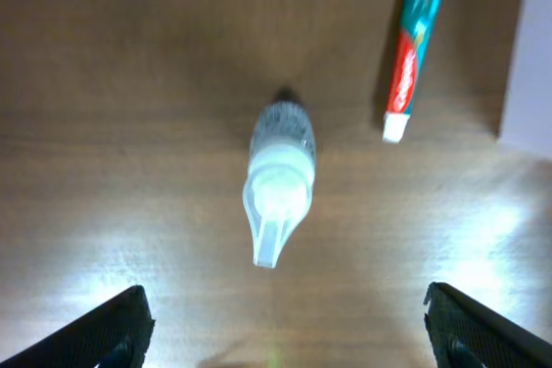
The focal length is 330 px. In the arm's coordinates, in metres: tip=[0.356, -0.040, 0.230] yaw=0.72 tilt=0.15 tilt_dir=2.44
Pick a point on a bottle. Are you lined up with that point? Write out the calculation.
Bottle: at (278, 187)
Going straight down, the gripper lands at: (294, 199)
Offset right in the picture ≈ -0.008 m
Offset up in the picture ≈ 0.006 m
Picture right, in the arm's axes = (cos(yaw), sin(yaw)) = (cos(0.72), sin(0.72)) = (0.752, 0.659)
Picture up, in the arm's axes = (-sin(yaw), cos(yaw)) = (-0.659, 0.752)
Move = offset right * picture right + offset up * picture up = -0.008 * (0.752, 0.659) + 0.006 * (-0.659, 0.752) = (-0.010, -0.001) m
New position = tip + move = (0.356, -0.040) + (-0.010, -0.001) = (0.346, -0.041) m
Length of the move = sqrt((-0.010)^2 + (-0.001)^2) = 0.010 m
Lined up (within 0.02 m)? 0.010 < 0.02, so yes
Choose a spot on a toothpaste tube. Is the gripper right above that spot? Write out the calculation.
Toothpaste tube: at (399, 112)
Going straight down, the gripper lands at: (294, 199)
Offset right in the picture ≈ 0.091 m
Offset up in the picture ≈ 0.034 m
Picture right, in the arm's axes = (cos(yaw), sin(yaw)) = (cos(0.72), sin(0.72)) = (0.752, 0.659)
Picture up, in the arm's axes = (-sin(yaw), cos(yaw)) = (-0.659, 0.752)
Move = offset right * picture right + offset up * picture up = 0.091 * (0.752, 0.659) + 0.034 * (-0.659, 0.752) = (0.046, 0.086) m
New position = tip + move = (0.356, -0.040) + (0.046, 0.086) = (0.402, 0.046) m
Length of the move = sqrt(0.046^2 + 0.086^2) = 0.098 m
Lined up (within 0.02 m)? 0.098 >= 0.02, so no
